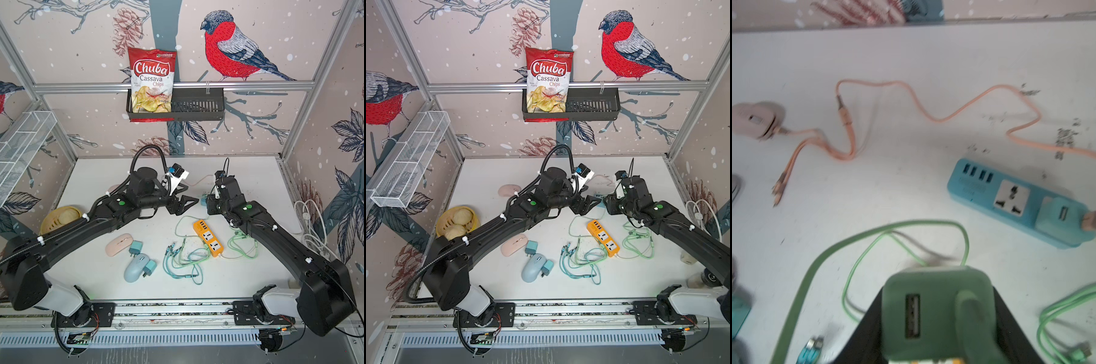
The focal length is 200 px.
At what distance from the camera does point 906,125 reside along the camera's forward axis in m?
0.342

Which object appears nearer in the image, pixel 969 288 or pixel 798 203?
pixel 969 288

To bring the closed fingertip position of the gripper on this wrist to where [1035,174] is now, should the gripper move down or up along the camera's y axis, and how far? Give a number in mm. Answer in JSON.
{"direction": "up", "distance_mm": 59}

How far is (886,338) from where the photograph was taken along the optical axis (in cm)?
6.9

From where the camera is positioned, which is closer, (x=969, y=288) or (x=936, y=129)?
(x=969, y=288)

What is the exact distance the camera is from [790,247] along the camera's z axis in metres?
0.332

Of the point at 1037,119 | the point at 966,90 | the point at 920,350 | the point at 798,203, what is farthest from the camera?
the point at 798,203

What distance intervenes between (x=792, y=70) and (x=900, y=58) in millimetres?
243

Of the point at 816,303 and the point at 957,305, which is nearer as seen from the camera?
the point at 957,305

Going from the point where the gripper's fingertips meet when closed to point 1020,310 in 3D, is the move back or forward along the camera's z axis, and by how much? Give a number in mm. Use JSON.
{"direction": "forward", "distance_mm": 125}

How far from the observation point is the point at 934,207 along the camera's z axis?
286 millimetres

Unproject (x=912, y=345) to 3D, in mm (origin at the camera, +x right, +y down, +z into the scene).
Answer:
(0, 49, 67)

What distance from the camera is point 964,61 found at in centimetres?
34.9

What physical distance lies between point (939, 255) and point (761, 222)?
0.964ft

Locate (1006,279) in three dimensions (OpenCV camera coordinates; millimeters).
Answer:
(111, 108, 233)

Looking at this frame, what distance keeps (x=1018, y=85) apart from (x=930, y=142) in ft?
0.535

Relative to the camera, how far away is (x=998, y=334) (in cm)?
6.8

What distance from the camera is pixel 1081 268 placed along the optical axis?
0.214 meters

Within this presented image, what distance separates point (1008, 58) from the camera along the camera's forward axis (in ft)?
1.071

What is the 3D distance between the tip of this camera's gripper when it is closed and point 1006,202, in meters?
0.170

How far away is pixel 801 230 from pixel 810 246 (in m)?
0.030

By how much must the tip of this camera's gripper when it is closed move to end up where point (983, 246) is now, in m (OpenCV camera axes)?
(0.077, 0.027, 0.157)

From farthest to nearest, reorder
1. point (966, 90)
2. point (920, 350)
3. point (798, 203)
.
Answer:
point (798, 203), point (966, 90), point (920, 350)

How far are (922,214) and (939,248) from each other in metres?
0.048

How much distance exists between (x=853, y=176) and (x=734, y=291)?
229mm

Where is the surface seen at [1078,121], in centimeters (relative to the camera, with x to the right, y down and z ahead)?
(23.3, -7.9, 26.2)

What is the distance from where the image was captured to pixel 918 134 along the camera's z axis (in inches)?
13.00
